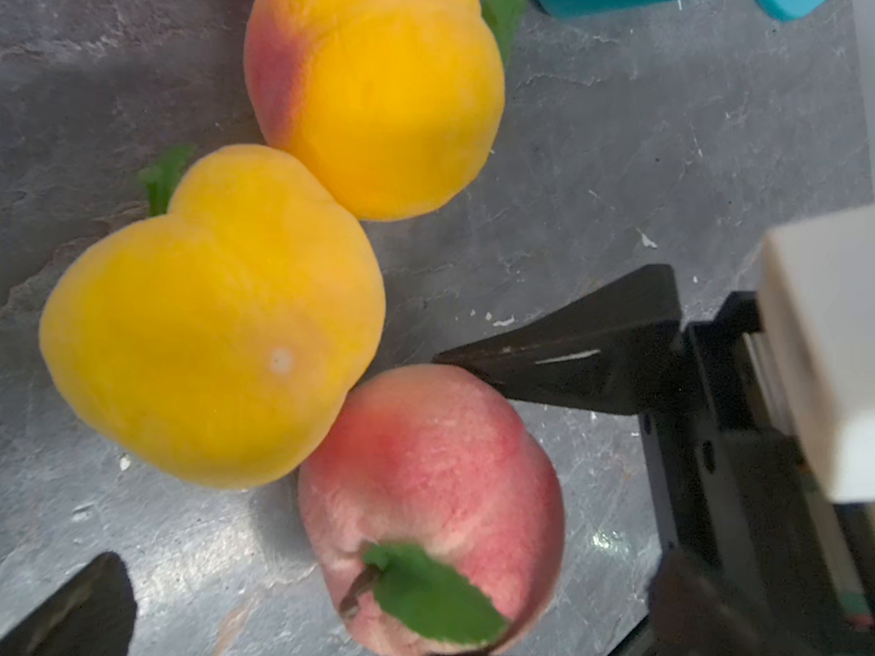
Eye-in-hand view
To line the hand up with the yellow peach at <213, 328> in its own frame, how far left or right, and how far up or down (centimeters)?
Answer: Shift 3.4cm to the left and 3.0cm up.
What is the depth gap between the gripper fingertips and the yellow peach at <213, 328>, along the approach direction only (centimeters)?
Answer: About 2.7cm.
